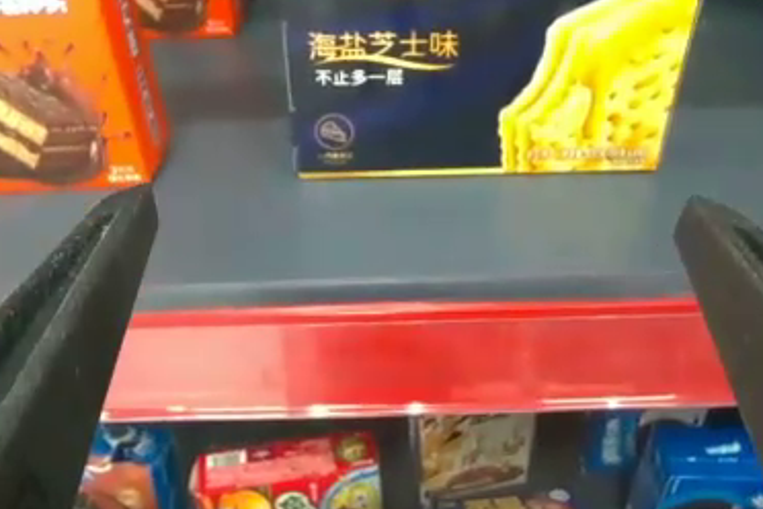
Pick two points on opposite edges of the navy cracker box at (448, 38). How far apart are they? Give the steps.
True span ~ 15.8 cm
Endpoints: (284, 43), (692, 33)
Apparent span = sqrt((692 - 284)**2 + (43 - 33)**2) = 408 px
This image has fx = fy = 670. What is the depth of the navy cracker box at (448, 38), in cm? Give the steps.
Depth = focal length * true span / apparent span = 670 * 15.8 / 408 = 25.9 cm
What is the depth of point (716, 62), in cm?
40.3
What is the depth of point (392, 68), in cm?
26.5
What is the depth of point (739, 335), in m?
0.10
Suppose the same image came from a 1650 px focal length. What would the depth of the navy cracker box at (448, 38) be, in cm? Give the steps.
Depth = focal length * true span / apparent span = 1650 * 15.8 / 408 = 63.9 cm
